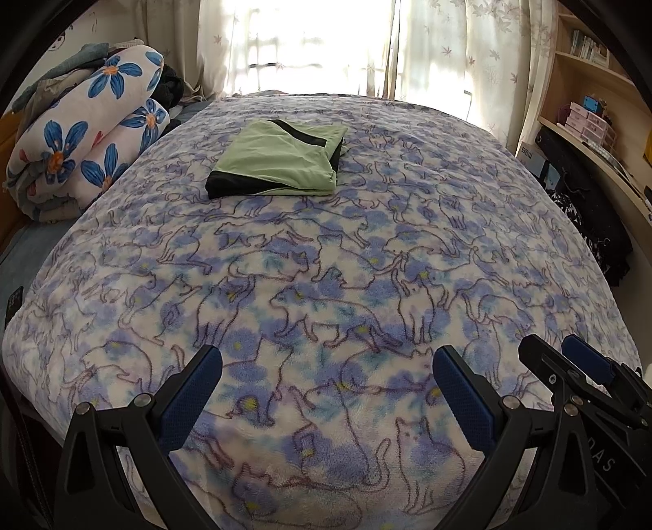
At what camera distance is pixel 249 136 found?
1.798 feet

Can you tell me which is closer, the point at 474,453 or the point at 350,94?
the point at 474,453

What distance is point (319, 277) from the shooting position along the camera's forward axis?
332mm

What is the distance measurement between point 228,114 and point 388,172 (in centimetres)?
71.5

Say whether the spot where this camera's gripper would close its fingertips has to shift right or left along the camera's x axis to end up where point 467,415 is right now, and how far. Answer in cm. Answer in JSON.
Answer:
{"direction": "right", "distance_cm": 5.4}

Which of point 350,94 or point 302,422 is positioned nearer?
point 302,422

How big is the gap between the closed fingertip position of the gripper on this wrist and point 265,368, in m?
0.14

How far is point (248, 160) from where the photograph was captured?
1.560ft

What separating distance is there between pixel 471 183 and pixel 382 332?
0.51 m

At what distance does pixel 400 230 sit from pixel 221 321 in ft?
1.02

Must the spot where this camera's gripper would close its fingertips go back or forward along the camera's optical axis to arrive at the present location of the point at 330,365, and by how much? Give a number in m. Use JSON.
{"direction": "forward", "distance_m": 0.119}

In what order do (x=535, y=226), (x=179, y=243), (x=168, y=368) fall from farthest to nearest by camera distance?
1. (x=535, y=226)
2. (x=179, y=243)
3. (x=168, y=368)

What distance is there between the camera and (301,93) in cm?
113.1

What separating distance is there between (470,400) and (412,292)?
0.26 meters

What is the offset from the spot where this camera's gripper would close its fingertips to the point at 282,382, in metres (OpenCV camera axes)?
(-0.043, 0.072, 0.105)

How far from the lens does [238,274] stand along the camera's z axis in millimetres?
328

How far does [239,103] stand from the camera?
0.91 m

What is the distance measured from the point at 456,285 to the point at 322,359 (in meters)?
0.23

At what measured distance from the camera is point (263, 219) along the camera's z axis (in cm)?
40.9

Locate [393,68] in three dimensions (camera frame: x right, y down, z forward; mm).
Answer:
(353, -1074, 929)

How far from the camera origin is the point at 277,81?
107.4cm

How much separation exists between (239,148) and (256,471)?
601 millimetres

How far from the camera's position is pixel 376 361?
0.26 metres

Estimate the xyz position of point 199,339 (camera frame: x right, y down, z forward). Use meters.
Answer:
(-0.147, 0.073, 0.261)

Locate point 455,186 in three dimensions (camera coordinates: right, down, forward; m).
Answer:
(0.315, -0.215, 0.517)

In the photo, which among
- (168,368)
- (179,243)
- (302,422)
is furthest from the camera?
(179,243)

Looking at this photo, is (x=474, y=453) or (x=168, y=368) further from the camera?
(x=168, y=368)
